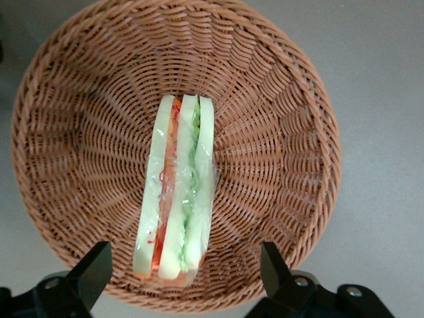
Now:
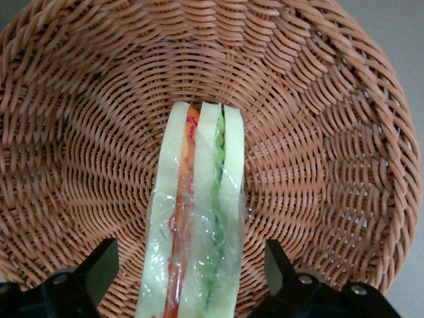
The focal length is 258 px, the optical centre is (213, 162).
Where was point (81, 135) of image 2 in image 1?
[94, 124]
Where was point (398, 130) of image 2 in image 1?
[321, 109]
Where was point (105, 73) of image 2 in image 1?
[111, 76]
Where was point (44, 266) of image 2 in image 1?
[68, 226]
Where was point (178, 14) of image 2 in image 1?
[163, 31]
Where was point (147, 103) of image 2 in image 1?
[143, 97]
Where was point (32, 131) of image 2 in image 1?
[57, 122]
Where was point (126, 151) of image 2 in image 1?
[129, 135]
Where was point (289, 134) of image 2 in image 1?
[251, 117]
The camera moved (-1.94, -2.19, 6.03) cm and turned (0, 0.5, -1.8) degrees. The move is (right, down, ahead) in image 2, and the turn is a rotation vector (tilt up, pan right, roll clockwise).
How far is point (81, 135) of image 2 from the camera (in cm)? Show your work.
In image 1: (94, 124)
Lens distortion: small
Corrected for the turn = (94, 124) rotated by (0, -0.5, 1.8) degrees = (93, 120)
Parallax in y = 120 - 135 = -15 px
Pixels from centre = 120 - 162 = -42 px
Depth = (focal length * move down - pixels from centre * move ahead) / parallax = (258 * (-2.19) - (-42) * 6.03) / (-15) = (-565.02 - (-253.26)) / (-15) = -311.76 / (-15) = 20.8 cm
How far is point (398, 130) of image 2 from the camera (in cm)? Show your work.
In image 1: (321, 109)
Lens distortion: small
Corrected for the turn = (321, 109) rotated by (0, -0.5, 1.8) degrees = (320, 113)
Parallax in x = 320 - 398 = -78 px
Pixels from centre = 320 - 213 = 107 px
Depth = (focal length * move right - pixels from centre * move ahead) / parallax = (258 * (-1.94) - 107 * 6.03) / (-78) = (-500.52 - 645.21) / (-78) = -1145.73 / (-78) = 14.7 cm
